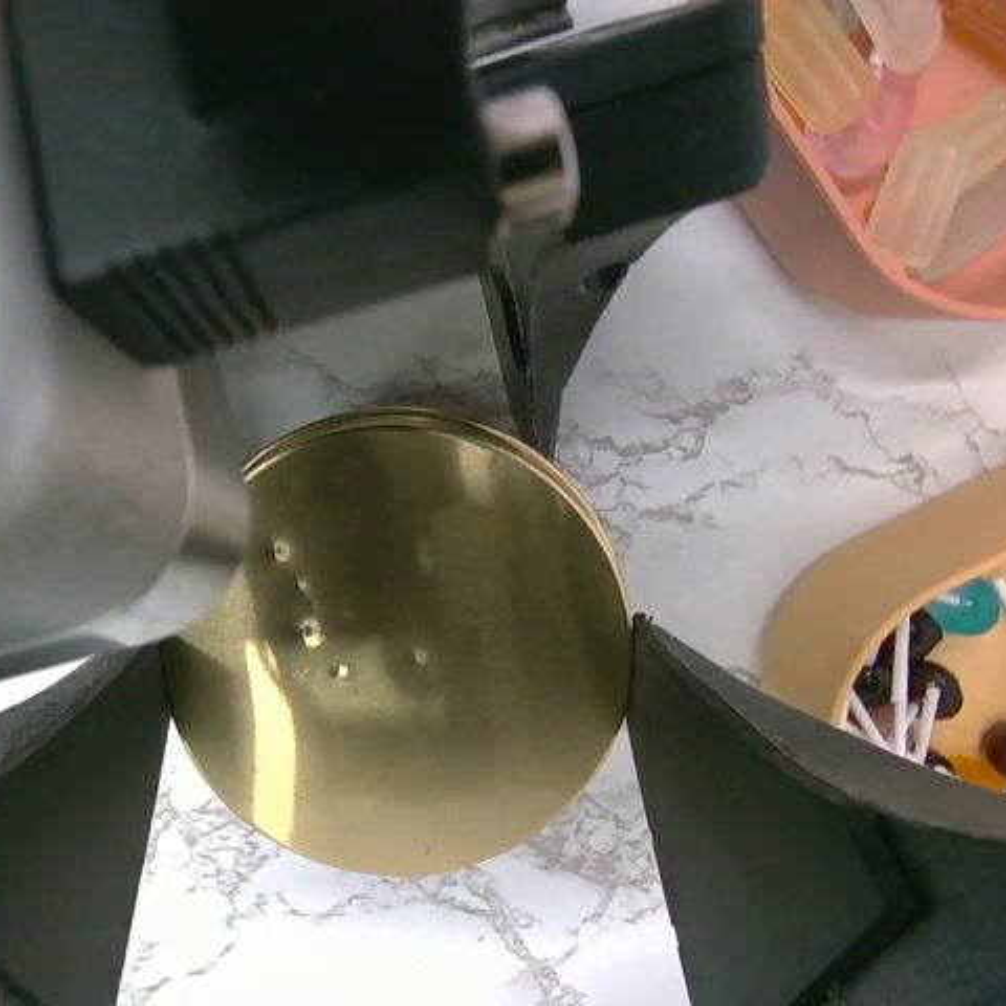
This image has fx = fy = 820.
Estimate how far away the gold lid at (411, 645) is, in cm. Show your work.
True size: about 8.2 cm
Edge pixels: (316, 861), (504, 435)
Size in the image = sqrt((504 - 316)^2 + (861 - 435)^2) = 466 px
Distance = focal length * true size / size in the image = 820 * 8.2 / 466 = 14.4 cm
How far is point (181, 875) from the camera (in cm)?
22.5
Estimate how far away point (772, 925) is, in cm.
8.6
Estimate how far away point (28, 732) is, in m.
0.090
